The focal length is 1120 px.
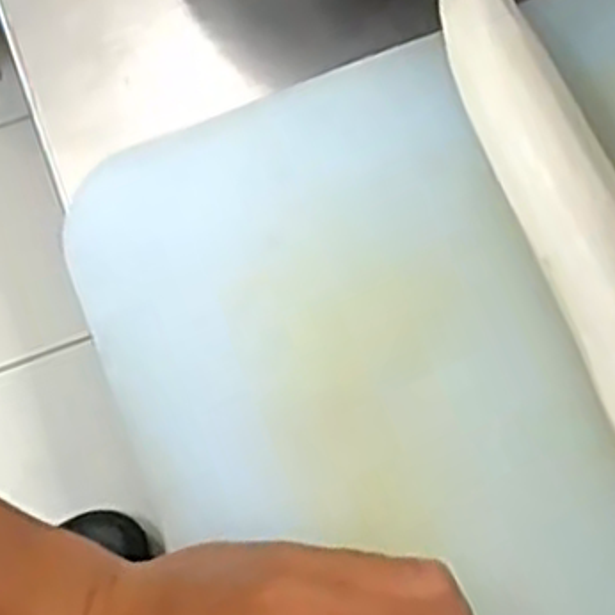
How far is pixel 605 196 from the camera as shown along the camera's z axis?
39.8 centimetres

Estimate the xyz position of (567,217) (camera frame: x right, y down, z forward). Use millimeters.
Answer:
(91, -32, 400)

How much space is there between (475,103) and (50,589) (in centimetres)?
22.5

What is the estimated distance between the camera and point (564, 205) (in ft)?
1.316

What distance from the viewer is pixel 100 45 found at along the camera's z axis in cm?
49.6

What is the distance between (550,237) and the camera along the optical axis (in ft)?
1.318

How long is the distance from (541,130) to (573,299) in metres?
0.063

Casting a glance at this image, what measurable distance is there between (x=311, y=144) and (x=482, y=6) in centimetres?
8.4

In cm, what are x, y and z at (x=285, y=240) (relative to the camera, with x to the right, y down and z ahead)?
(-0.9, -2.5, 42.2)

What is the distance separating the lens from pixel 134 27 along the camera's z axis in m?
0.495

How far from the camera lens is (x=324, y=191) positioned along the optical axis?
42.2 cm

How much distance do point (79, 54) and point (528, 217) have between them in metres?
0.221

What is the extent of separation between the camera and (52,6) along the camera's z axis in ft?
1.670

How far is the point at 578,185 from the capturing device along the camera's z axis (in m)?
0.401

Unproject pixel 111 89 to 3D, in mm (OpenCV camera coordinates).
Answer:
(-85, -94, 475)

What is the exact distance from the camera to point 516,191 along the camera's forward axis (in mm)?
407

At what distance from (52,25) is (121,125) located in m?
0.068
